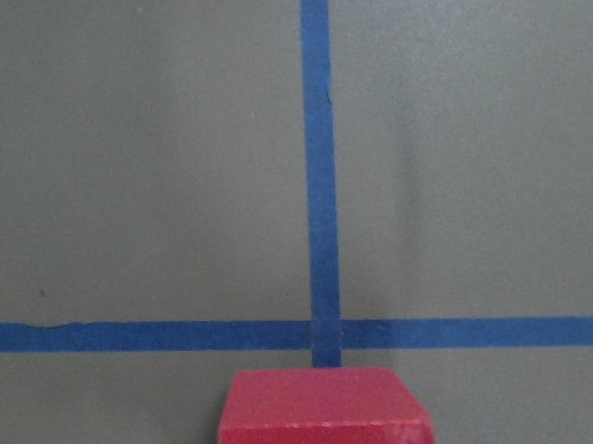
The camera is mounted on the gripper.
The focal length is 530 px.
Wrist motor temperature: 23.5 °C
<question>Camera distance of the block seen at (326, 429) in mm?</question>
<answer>Roughly 125 mm</answer>
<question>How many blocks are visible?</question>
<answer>One</answer>
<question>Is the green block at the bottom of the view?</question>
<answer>The block there is pinkish red, not green</answer>
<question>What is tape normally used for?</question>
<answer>Sticking or marking things</answer>
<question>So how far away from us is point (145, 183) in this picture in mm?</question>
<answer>Roughly 187 mm</answer>
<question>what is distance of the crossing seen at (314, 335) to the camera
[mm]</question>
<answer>Roughly 184 mm</answer>
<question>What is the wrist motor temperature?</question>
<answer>23.5 °C</answer>
